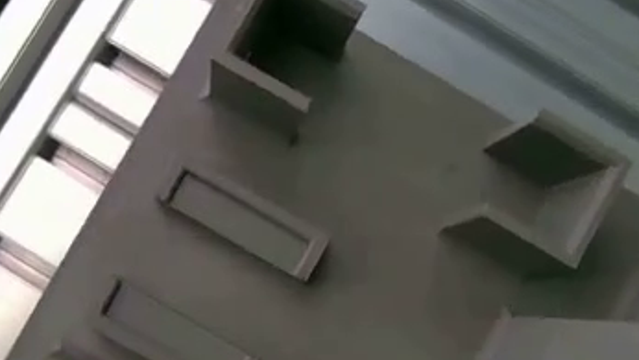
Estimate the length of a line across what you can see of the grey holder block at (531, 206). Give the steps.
Physical span ~ 4.6 cm
Opposite edges: (503, 262), (570, 131)
Span in the image = sqrt((570 - 503)**2 + (262 - 131)**2) = 147 px
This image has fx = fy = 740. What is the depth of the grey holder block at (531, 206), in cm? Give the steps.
Depth = focal length * physical span / span in the image = 740 * 4.6 / 147 = 23.2 cm
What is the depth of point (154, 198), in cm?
25.3
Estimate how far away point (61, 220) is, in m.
0.258
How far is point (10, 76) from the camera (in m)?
0.260
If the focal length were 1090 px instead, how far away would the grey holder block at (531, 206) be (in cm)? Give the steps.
Depth = focal length * physical span / span in the image = 1090 * 4.6 / 147 = 34.1 cm
